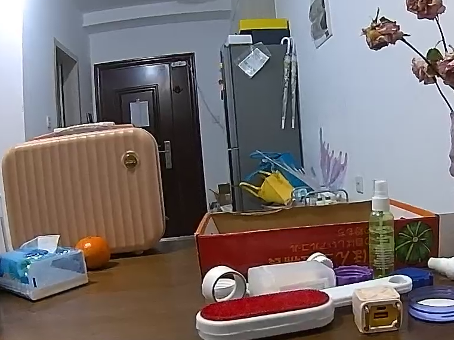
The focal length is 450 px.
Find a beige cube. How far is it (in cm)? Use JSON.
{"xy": [376, 309], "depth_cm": 39.4}
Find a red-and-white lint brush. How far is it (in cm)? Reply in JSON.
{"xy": [265, 315], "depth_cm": 40.0}
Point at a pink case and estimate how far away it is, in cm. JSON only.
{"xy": [82, 190], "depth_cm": 77.7}
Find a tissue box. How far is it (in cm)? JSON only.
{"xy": [40, 265], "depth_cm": 57.5}
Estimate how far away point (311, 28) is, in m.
2.732
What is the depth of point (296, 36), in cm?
317.5
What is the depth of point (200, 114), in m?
5.026
